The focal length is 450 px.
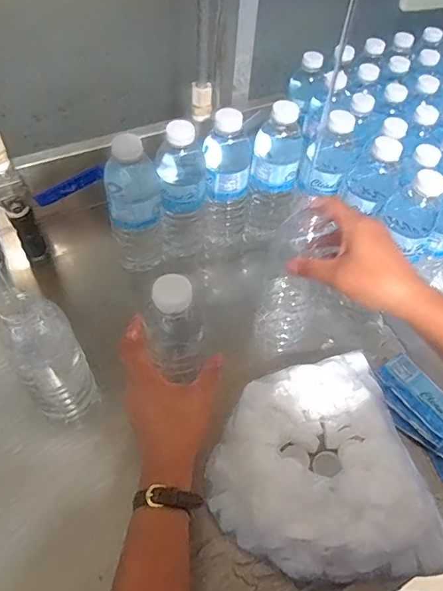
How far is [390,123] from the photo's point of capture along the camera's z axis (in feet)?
1.868

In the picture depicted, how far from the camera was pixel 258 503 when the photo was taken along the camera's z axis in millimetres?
415

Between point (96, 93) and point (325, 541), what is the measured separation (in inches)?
25.28

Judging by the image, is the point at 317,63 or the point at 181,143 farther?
the point at 317,63

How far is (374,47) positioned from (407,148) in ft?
0.694

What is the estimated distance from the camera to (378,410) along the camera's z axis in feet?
1.563

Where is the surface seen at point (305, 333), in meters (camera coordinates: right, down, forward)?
(0.107, 0.048, 0.570)

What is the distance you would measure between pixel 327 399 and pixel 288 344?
8.6cm

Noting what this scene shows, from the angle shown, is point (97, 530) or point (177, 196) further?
point (177, 196)

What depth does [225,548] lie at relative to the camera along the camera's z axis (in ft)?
1.465

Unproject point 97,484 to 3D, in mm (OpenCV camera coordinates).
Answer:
(-129, 197, 484)

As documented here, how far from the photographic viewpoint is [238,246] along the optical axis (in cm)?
66.3

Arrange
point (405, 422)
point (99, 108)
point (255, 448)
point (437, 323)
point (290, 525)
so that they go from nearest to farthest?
point (437, 323) → point (290, 525) → point (255, 448) → point (405, 422) → point (99, 108)

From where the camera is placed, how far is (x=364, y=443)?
0.462 m

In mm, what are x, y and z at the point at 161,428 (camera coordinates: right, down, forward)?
(-54, 119, 411)

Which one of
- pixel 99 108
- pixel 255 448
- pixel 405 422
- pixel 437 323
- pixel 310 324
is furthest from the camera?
pixel 99 108

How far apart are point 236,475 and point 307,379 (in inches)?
5.16

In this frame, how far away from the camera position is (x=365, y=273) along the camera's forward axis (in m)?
0.376

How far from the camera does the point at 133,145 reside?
464mm

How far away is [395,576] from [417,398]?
18.4 cm

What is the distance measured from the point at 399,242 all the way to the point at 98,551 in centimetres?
44.0

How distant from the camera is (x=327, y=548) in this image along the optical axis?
1.289 feet

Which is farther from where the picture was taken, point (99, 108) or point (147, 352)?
point (99, 108)
